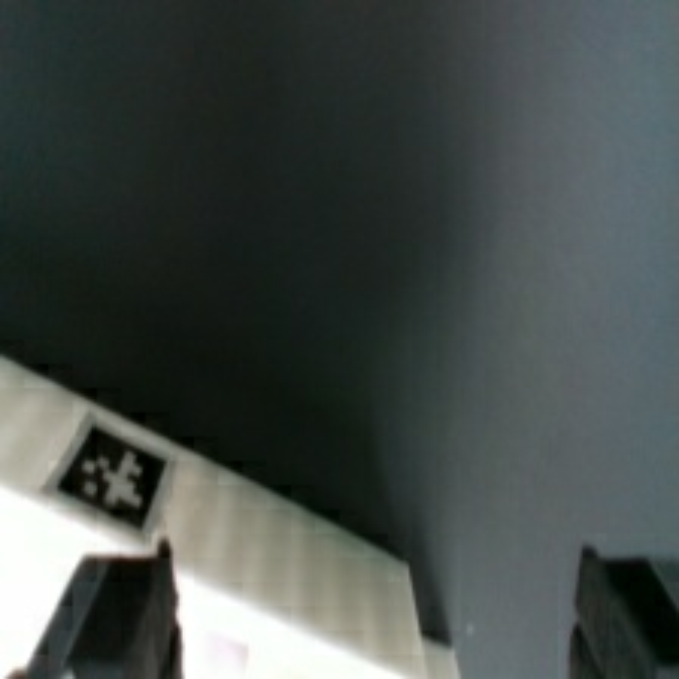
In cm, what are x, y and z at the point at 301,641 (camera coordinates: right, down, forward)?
(-1.0, 4.1, 11.5)

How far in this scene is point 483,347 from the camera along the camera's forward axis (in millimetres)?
139

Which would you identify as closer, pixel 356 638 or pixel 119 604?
pixel 119 604

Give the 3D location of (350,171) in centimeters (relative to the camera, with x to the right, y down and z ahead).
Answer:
(0.2, -2.5, 12.8)

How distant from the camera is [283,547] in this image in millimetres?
130

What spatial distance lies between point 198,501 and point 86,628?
0.193ft

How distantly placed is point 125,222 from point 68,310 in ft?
0.071

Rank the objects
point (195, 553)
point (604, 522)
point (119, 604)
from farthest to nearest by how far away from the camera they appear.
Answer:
point (604, 522) → point (195, 553) → point (119, 604)

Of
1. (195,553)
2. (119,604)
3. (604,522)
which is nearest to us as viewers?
(119,604)

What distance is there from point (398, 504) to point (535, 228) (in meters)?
0.060

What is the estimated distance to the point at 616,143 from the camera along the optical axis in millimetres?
131

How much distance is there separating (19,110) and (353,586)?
111 millimetres

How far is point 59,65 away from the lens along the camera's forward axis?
120mm

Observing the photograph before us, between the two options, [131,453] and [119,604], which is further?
[131,453]

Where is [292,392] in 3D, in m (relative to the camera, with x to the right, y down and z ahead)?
(-0.015, 0.010, 0.138)

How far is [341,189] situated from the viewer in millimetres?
129

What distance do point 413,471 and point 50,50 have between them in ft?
0.382

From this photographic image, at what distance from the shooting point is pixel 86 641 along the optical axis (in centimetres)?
6.7

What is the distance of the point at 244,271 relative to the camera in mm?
132

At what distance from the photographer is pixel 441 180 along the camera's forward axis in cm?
13.0

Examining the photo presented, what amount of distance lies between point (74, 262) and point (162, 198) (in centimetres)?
2.6

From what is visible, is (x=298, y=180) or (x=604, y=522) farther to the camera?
(x=604, y=522)

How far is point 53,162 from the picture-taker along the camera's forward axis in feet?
0.406
